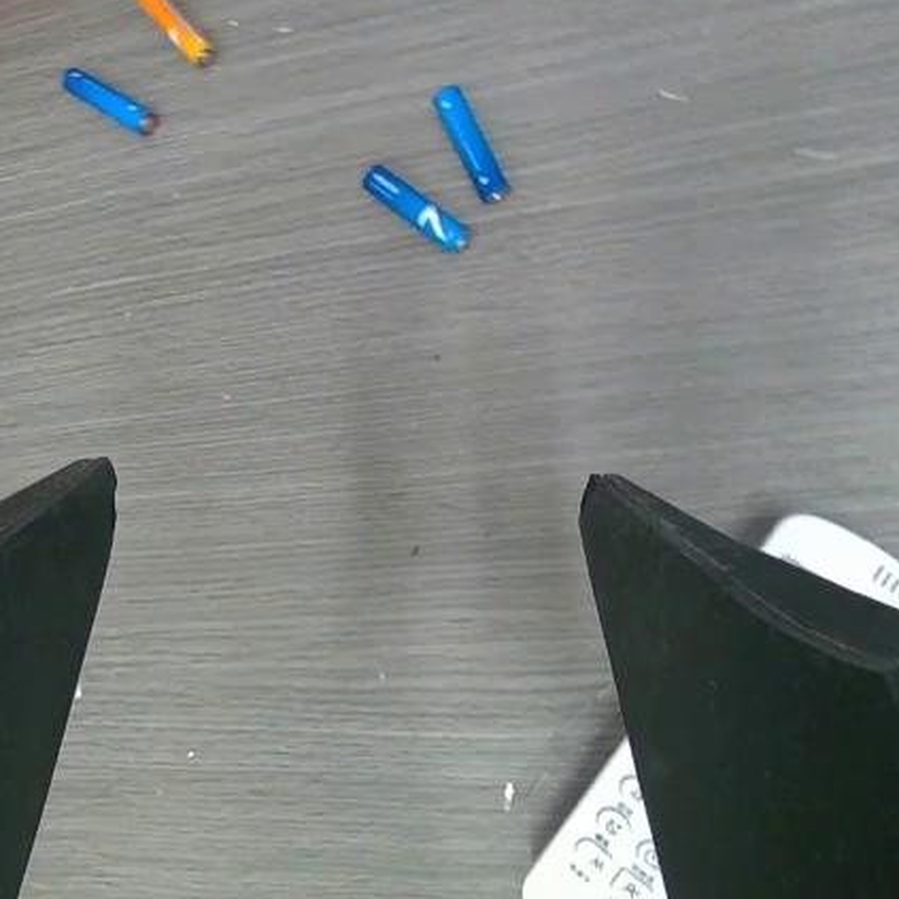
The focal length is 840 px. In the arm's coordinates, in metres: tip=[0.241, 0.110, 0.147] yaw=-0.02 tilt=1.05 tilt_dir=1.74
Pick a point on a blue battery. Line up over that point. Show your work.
Blue battery: pixel (453, 111)
Where the gripper would land: (473, 498)
Gap right in the picture ≈ -0.003 m
Gap up in the picture ≈ 0.130 m
Picture right, in the arm's axes = (cos(yaw), sin(yaw)) = (cos(-0.02), sin(-0.02)) = (1.000, -0.020)
Picture up, in the arm's axes = (-sin(yaw), cos(yaw)) = (0.020, 1.000)
Move = gap right · picture right + gap up · picture up = -0.003 · (1.000, -0.020) + 0.130 · (0.020, 1.000) = (0.000, 0.130) m
Target = tip + move = (0.241, 0.110) + (0.000, 0.130) = (0.241, 0.240) m
Length of the move = √(0.000² + 0.130²) = 0.130 m
Lined up already (within 0.02 m)? 0.130 ≥ 0.02, so no
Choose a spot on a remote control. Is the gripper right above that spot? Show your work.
Remote control: pixel (600, 855)
Where the gripper would land: (473, 498)
Gap right in the picture ≈ 0.038 m
Gap up in the picture ≈ -0.099 m
Picture right, in the arm's axes = (cos(yaw), sin(yaw)) = (cos(-0.02), sin(-0.02)) = (1.000, -0.020)
Picture up, in the arm's axes = (-sin(yaw), cos(yaw)) = (0.020, 1.000)
Move = gap right · picture right + gap up · picture up = 0.038 · (1.000, -0.020) + (-0.099) · (0.020, 1.000) = (0.036, -0.100) m
Target = tip + move = (0.241, 0.110) + (0.036, -0.100) = (0.277, 0.010) m
Length of the move = √(0.036² + (-0.100)²) = 0.106 m
Lined up (within 0.02 m)? 0.106 ≥ 0.02, so no
